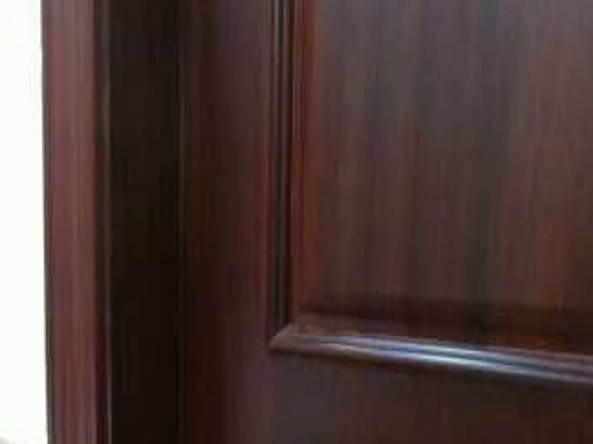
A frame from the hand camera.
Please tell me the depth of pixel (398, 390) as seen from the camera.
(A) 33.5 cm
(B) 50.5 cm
(B)
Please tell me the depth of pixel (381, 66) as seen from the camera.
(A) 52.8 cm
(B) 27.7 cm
(A)
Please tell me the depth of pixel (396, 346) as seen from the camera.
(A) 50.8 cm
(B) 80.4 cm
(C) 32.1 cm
(A)
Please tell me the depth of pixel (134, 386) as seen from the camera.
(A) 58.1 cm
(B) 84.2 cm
(A)
